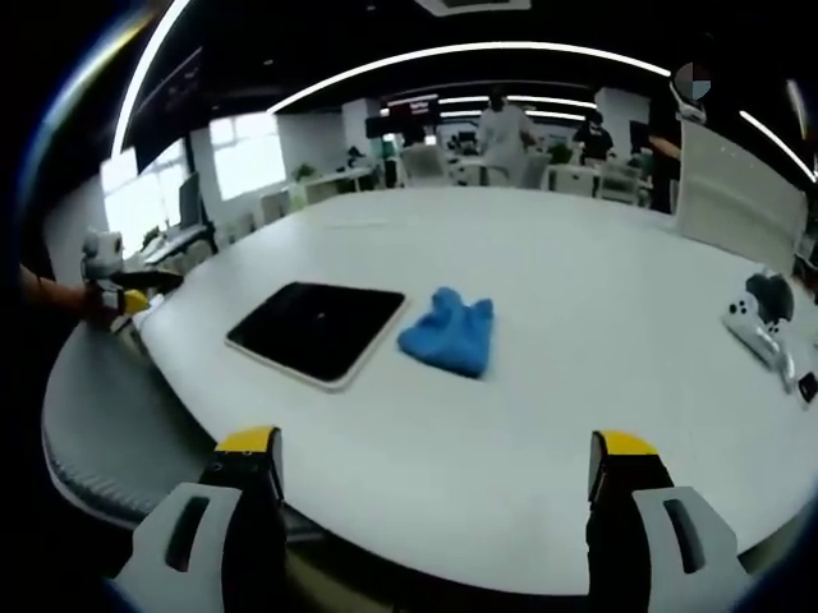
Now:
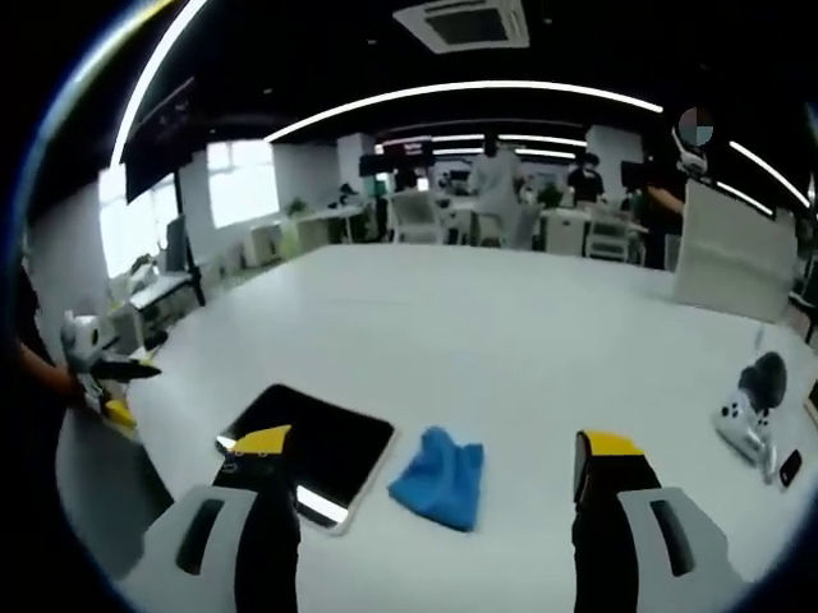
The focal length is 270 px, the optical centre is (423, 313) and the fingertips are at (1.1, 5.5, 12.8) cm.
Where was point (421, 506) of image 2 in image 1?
[427, 351]
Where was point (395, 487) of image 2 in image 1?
[402, 336]
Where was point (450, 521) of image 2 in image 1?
[458, 365]
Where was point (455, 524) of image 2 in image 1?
[464, 368]
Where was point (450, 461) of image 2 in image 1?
[459, 314]
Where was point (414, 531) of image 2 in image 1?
[421, 381]
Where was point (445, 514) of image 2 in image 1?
[452, 357]
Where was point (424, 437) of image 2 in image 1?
[435, 297]
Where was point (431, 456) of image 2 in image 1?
[440, 311]
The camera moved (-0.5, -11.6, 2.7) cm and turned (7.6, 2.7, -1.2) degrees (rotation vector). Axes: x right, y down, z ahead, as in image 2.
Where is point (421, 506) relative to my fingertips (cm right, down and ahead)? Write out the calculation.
Same point in image 1: (427, 351)
Lens distortion: too large to triangulate
Depth by eye ≈ 20.8 cm
Right of the camera ≈ -0.2 cm
Down from the camera ≈ 18.4 cm
From the fingertips = (right, down, depth) − fingertips = (-0.2, 18.4, 20.8) − (1.1, 5.5, 12.8) = (-1.3, 12.9, 8.0) cm
Between the fingers? no
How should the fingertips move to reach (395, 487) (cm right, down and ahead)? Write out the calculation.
Same point in image 1: (402, 336)
Lens distortion: too large to triangulate
Depth by eye ≈ 22.9 cm
Right of the camera ≈ -2.8 cm
Down from the camera ≈ 17.5 cm
From the fingertips = (right, down, depth) − fingertips = (-2.8, 17.5, 22.9) − (1.1, 5.5, 12.8) = (-3.9, 12.0, 10.1) cm
Between the fingers? no
